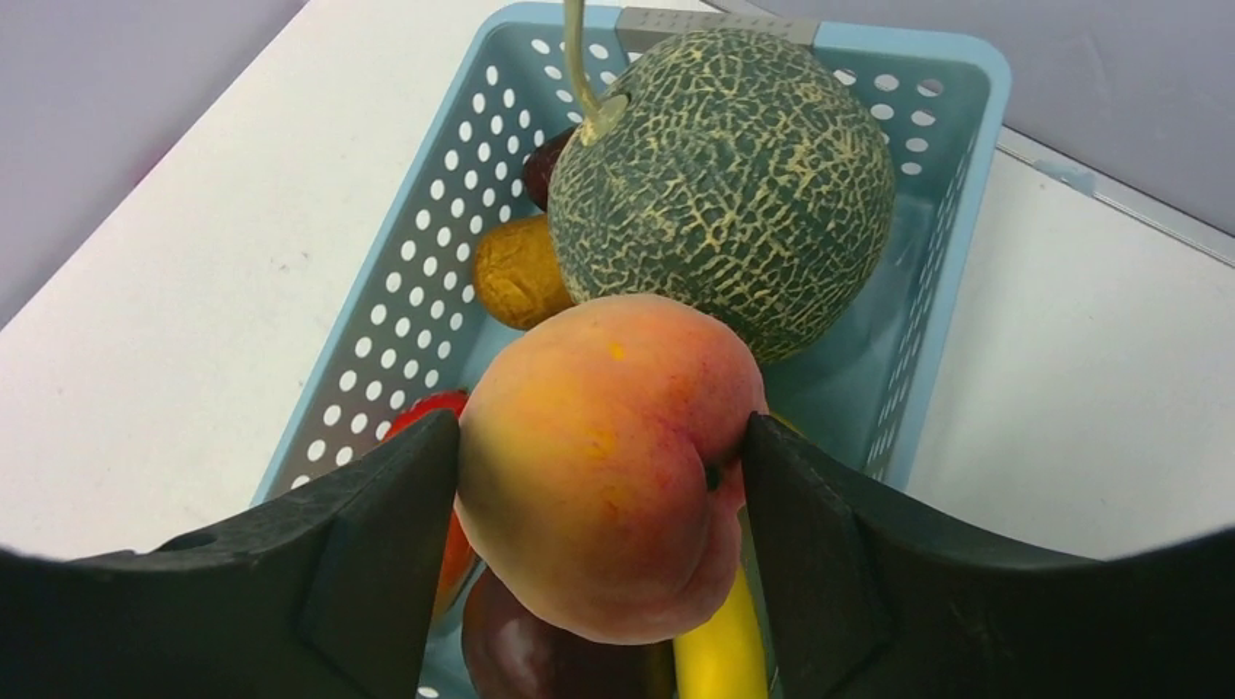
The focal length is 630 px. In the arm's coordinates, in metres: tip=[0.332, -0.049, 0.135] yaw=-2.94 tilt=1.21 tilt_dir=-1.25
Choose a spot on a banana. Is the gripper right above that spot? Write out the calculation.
Banana: pixel (723, 657)
Going straight down, the gripper lands at: (599, 425)
Offset right in the image ~ 0.014 m
Offset up in the image ~ -0.061 m
Image right, in the arm's axes = (cos(yaw), sin(yaw)) = (cos(-2.94), sin(-2.94)) = (-0.980, -0.200)
Image up, in the arm's axes = (-sin(yaw), cos(yaw)) = (0.200, -0.980)
Move = offset right * image right + offset up * image up = 0.014 * (-0.980, -0.200) + (-0.061) * (0.200, -0.980) = (-0.026, 0.057) m
Goal = tip + move = (0.332, -0.049) + (-0.026, 0.057) = (0.306, 0.008) m
Distance to move = sqrt((-0.026)**2 + 0.057**2) = 0.063 m
Lined up (within 0.02 m)? 0.063 >= 0.02, so no
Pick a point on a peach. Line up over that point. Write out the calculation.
Peach: pixel (605, 437)
Going straight down, the gripper lands at: (599, 425)
Offset right in the image ~ 0.011 m
Offset up in the image ~ -0.009 m
Image right, in the arm's axes = (cos(yaw), sin(yaw)) = (cos(-2.94), sin(-2.94)) = (-0.980, -0.200)
Image up, in the arm's axes = (-sin(yaw), cos(yaw)) = (0.200, -0.980)
Move = offset right * image right + offset up * image up = 0.011 * (-0.980, -0.200) + (-0.009) * (0.200, -0.980) = (-0.013, 0.007) m
Goal = tip + move = (0.332, -0.049) + (-0.013, 0.007) = (0.319, -0.042) m
Distance to move = sqrt((-0.013)**2 + 0.007**2) = 0.015 m
Already lined up (within 0.02 m)? 0.015 < 0.02, so yes
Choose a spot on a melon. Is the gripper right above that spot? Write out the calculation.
Melon: pixel (728, 175)
Going straight down, the gripper lands at: (599, 425)
Offset right in the image ~ 0.034 m
Offset up in the image ~ 0.070 m
Image right, in the arm's axes = (cos(yaw), sin(yaw)) = (cos(-2.94), sin(-2.94)) = (-0.980, -0.200)
Image up, in the arm's axes = (-sin(yaw), cos(yaw)) = (0.200, -0.980)
Move = offset right * image right + offset up * image up = 0.034 * (-0.980, -0.200) + 0.070 * (0.200, -0.980) = (-0.019, -0.075) m
Goal = tip + move = (0.332, -0.049) + (-0.019, -0.075) = (0.313, -0.124) m
Distance to move = sqrt((-0.019)**2 + (-0.075)**2) = 0.077 m
Lined up (within 0.02 m)? 0.077 >= 0.02, so no
